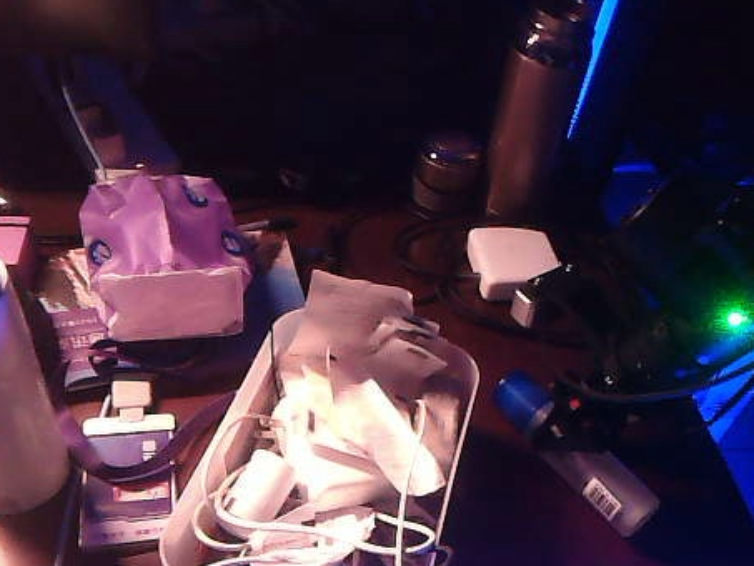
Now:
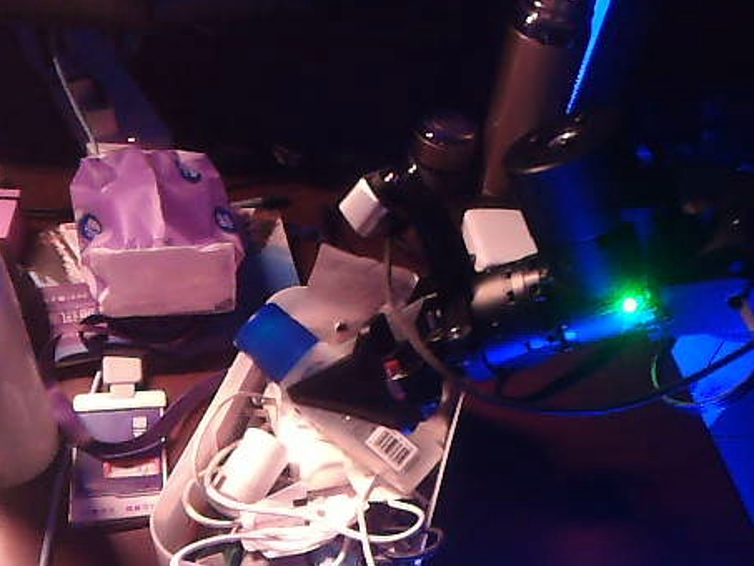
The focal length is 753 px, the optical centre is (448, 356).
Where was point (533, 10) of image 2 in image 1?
[534, 32]
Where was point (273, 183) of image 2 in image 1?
[280, 206]
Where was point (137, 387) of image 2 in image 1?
[146, 410]
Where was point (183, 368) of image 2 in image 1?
[192, 391]
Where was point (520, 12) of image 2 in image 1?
[521, 35]
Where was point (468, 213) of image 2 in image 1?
[473, 232]
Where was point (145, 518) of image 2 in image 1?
[155, 542]
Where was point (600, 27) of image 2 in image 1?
[600, 46]
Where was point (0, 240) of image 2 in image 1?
[11, 267]
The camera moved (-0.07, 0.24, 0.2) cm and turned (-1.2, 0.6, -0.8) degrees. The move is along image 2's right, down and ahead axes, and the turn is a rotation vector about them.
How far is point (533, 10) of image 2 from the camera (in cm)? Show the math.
Match in image 1: (534, 32)
Lens distortion: small
Corrected for the turn = (534, 32) rotated by (1.2, -0.6, 0.8) degrees = (531, 15)
Disparity in y = 15 − 10 = 5 px, too small to triangulate
Estimated depth ≈ 65.0 cm
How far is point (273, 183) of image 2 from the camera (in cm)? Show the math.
Match in image 1: (280, 206)
Lens distortion: small
Corrected for the turn = (280, 206) rotated by (1.2, -0.6, 0.8) degrees = (273, 187)
Disparity in y = 187 − 183 = 4 px, too small to triangulate
Estimated depth ≈ 73.7 cm
